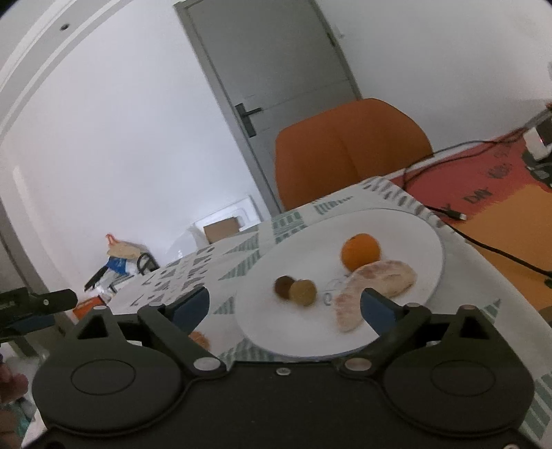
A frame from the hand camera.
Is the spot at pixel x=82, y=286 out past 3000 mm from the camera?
No

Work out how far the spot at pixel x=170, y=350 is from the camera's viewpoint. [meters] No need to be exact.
Roughly 0.06 m

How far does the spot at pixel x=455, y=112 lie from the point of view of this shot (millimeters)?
Roughly 734 mm

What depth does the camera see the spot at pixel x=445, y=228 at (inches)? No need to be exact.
Roughly 9 in

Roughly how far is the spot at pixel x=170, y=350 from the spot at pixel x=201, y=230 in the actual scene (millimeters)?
Roughly 1831 mm

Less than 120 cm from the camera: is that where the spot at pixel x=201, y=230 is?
No

